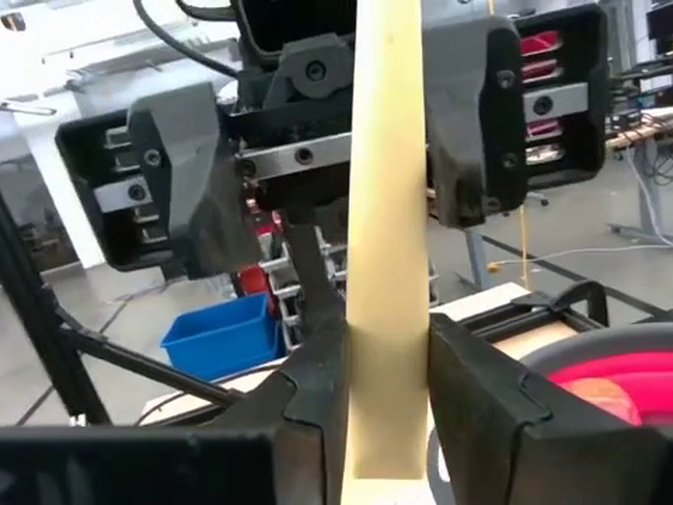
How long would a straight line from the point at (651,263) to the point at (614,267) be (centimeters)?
18.6 centimeters
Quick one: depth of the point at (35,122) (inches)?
180.6 inches
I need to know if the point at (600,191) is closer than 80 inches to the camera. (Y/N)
N
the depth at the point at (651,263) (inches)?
102.4 inches
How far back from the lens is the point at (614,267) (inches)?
105.9 inches
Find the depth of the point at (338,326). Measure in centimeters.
9.6 centimeters
